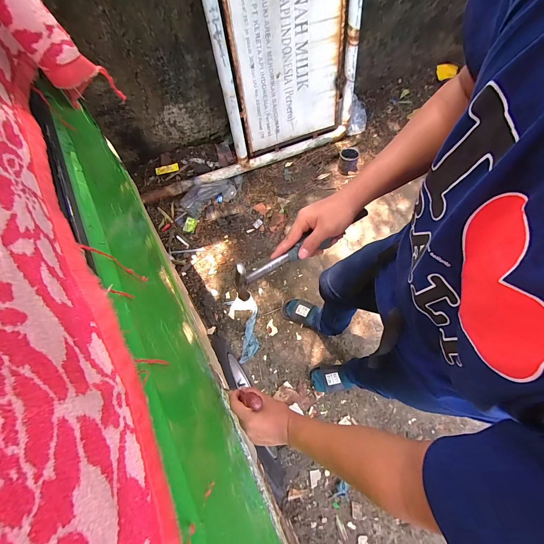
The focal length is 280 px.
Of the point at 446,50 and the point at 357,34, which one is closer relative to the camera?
the point at 357,34

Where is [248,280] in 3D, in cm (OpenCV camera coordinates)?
(-3.6, 1.3, 42.9)

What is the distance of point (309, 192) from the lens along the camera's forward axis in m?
1.488

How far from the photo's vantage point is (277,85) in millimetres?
1316

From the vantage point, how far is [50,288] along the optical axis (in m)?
0.278

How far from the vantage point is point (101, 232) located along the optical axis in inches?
16.10

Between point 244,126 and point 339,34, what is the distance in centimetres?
56.2

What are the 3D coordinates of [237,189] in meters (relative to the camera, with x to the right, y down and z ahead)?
(-0.186, -0.448, 1.517)

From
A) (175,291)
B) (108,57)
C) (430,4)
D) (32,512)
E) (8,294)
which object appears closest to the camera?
(32,512)

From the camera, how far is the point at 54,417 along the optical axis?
0.195 m

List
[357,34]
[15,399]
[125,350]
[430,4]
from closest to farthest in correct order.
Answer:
[15,399] < [125,350] < [357,34] < [430,4]

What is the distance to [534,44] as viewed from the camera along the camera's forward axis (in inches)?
6.98

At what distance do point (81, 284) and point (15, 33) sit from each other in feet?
1.108

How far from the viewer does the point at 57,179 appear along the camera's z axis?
1.267 feet

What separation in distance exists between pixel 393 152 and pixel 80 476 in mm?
489

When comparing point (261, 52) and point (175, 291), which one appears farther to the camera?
point (261, 52)

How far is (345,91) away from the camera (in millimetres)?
1420

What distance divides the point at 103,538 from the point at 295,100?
1609 millimetres

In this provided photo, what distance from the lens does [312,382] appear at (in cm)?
118.9

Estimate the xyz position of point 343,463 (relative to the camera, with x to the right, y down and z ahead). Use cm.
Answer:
(9.4, 25.2, 37.3)

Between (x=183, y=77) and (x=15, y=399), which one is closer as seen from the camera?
(x=15, y=399)

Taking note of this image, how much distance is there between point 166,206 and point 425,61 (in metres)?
1.789

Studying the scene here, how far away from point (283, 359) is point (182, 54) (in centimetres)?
137.2
